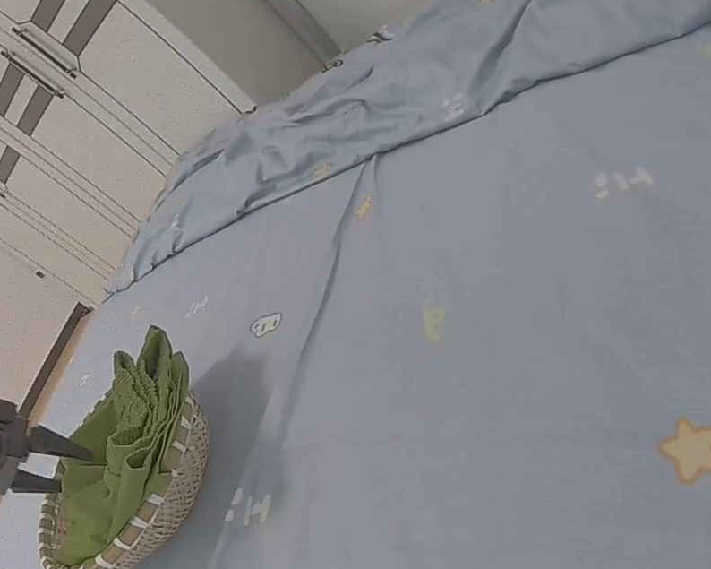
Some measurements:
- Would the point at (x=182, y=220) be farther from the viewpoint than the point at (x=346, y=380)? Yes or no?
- yes
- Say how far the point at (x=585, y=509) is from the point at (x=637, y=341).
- 4.6 inches
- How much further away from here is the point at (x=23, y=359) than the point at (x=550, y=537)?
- 102.9 inches
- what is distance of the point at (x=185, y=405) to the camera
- 16.2 inches
